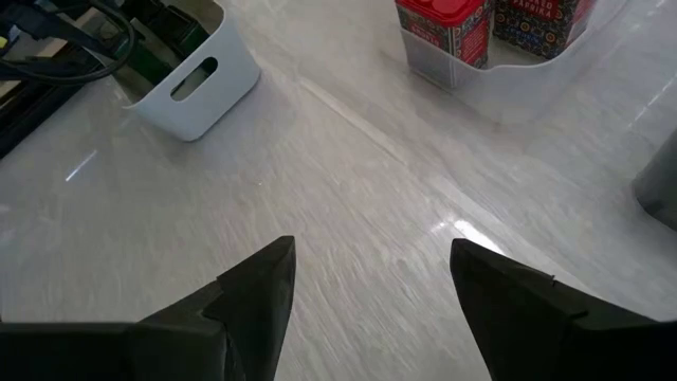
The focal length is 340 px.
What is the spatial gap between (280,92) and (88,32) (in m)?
0.234

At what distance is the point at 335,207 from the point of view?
1.030 ft

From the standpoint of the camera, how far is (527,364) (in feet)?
0.231

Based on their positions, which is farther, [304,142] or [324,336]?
[304,142]

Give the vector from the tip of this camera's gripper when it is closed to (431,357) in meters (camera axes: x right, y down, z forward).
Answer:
(0.053, 0.099, 0.133)

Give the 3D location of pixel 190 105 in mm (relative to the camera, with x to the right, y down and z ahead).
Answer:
(-160, -92, 359)

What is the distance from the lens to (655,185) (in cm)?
21.1

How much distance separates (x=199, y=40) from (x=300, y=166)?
0.598 feet

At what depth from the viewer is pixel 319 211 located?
31.8cm

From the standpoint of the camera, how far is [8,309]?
0.407 meters

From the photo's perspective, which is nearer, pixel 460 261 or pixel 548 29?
pixel 460 261

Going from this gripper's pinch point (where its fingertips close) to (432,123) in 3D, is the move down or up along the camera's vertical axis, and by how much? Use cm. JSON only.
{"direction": "up", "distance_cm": 8.3}

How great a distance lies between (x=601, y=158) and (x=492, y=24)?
152 millimetres

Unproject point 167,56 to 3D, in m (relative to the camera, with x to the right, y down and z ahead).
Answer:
(-0.204, -0.159, 0.395)

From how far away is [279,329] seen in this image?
9.2 cm

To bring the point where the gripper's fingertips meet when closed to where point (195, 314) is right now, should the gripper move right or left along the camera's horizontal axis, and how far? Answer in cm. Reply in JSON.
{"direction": "left", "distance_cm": 3.6}

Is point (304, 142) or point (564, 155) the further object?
point (304, 142)

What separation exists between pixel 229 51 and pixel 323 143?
5.35 inches

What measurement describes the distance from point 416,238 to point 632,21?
26.2 cm

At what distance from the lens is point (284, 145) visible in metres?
0.363

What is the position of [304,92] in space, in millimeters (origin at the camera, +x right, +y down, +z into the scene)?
(-43, -113, 384)

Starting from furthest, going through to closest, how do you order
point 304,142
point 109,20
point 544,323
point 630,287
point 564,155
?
1. point 109,20
2. point 304,142
3. point 564,155
4. point 630,287
5. point 544,323

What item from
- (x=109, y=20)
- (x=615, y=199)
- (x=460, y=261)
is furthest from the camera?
(x=109, y=20)

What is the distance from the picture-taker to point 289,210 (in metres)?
0.330

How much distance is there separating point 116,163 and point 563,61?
1.700 feet

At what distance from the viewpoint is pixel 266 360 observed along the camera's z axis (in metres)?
0.082

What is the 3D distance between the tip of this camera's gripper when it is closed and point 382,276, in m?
0.175
